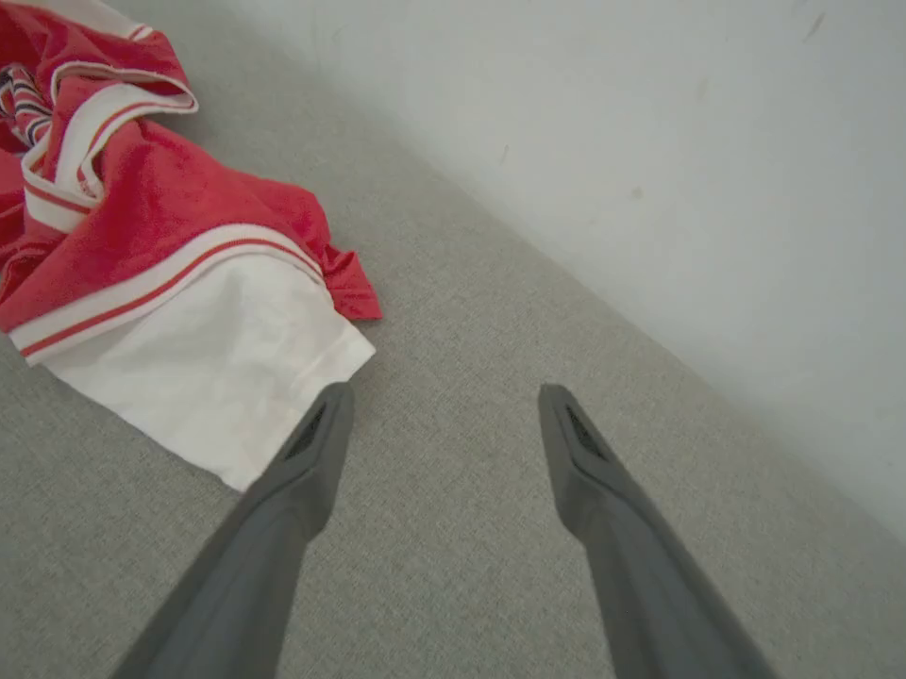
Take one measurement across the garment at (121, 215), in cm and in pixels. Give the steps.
Real span ~ 12.3 cm
Opposite edges: (0, 329), (196, 146)
Span in the image = sqrt((196 - 0)**2 + (329 - 146)**2) = 268 px
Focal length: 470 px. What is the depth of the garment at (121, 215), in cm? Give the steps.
Distance from the camera = focal length * real span / span in the image = 470 * 12.3 / 268 = 21.6 cm
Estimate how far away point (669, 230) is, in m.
0.393
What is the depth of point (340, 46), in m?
0.500
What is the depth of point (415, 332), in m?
0.284
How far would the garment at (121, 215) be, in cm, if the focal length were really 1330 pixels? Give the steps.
Distance from the camera = focal length * real span / span in the image = 1330 * 12.3 / 268 = 61.0 cm
